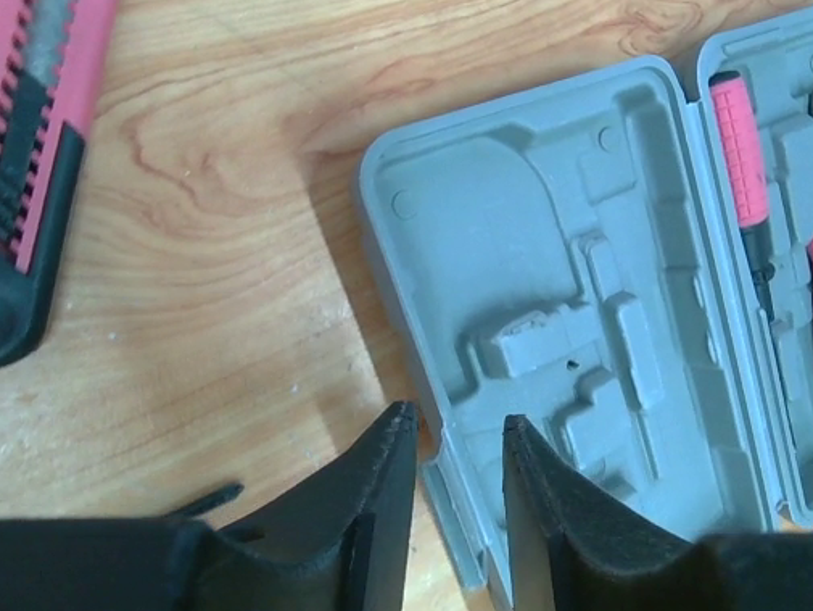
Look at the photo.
Question: For the slowest grab of the case at column 553, row 241, should the gripper parked at the left or right edge of the picture be used?
1: right 2: left
Answer: 2

Question: To look directly at the case at column 553, row 241, should a person sharing the camera's viewpoint turn left or right?
1: left 2: right
Answer: 2

